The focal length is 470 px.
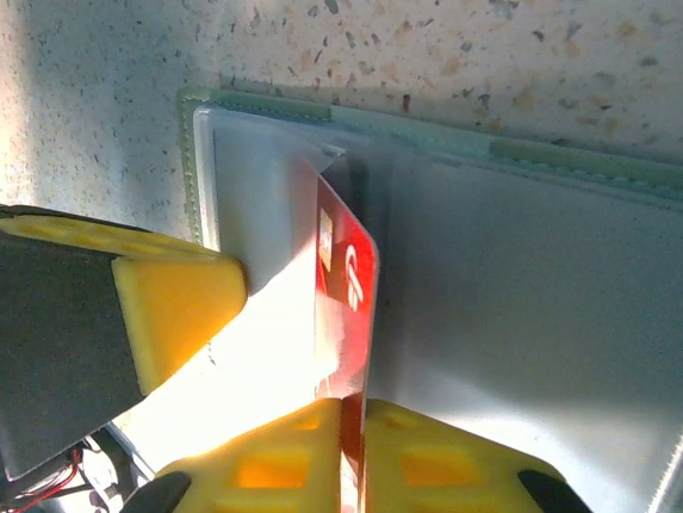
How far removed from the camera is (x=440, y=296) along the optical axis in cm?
10.9

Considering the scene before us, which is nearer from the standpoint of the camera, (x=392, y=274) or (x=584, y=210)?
(x=584, y=210)

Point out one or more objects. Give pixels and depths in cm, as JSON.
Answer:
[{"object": "holder", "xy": [546, 316], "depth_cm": 9.3}]

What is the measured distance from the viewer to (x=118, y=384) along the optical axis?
0.111 m

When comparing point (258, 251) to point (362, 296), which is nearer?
point (362, 296)

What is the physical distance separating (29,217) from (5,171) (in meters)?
0.240

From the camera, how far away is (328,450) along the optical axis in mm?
70

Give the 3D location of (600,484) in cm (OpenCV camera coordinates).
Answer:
(5.4, 4.7, 9.6)

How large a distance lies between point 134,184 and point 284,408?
0.112 meters

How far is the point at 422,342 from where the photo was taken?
117 millimetres

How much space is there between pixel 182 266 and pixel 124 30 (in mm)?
103

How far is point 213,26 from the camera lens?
13.3cm

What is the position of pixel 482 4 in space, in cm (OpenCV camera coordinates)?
(2.6, -4.6, 8.3)

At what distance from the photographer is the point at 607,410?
91mm

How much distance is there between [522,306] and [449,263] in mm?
18

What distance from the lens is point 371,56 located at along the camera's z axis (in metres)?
0.102

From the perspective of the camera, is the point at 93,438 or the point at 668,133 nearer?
the point at 668,133

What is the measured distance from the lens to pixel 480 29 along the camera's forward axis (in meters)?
0.085
